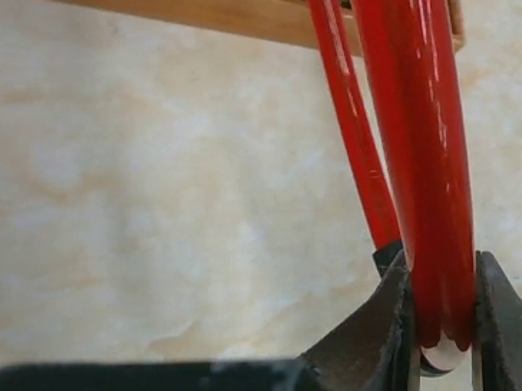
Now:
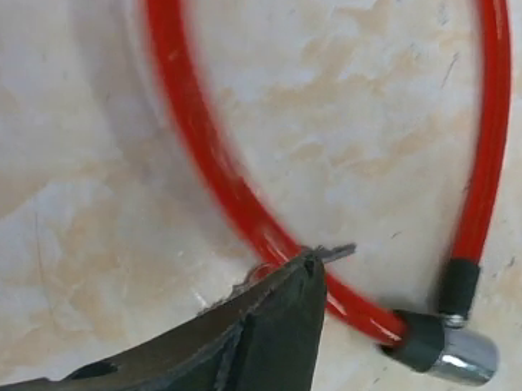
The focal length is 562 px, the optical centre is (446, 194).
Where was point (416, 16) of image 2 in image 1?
hidden
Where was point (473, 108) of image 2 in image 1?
hidden
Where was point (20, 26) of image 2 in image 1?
[218, 274]
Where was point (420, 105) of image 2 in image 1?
hidden
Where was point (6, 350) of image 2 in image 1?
out of view
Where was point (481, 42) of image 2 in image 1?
hidden
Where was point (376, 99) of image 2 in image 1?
hidden
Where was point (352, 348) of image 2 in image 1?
out of view
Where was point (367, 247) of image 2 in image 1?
hidden
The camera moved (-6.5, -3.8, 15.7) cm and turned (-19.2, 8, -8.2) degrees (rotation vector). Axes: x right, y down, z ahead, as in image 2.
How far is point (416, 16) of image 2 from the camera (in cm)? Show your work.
In image 1: hidden, so can't triangulate
Depth by eye ≈ 24.5 cm
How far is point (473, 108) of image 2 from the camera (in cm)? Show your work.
In image 1: hidden, so can't triangulate
Depth by eye ≈ 27.2 cm
